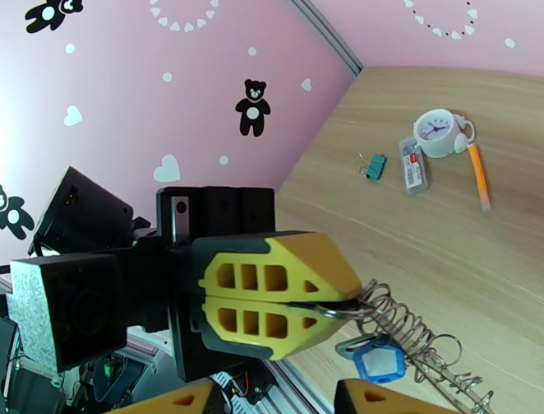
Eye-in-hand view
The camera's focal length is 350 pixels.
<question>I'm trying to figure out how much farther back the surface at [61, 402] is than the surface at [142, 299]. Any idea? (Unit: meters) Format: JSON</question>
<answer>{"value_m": 2.428}</answer>
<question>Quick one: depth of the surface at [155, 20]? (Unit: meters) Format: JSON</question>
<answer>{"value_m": 0.693}</answer>
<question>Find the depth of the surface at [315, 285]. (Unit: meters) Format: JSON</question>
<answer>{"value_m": 0.122}</answer>
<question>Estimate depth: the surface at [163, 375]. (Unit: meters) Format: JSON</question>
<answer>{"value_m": 0.785}</answer>
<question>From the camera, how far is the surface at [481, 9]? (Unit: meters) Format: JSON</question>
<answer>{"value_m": 0.464}</answer>
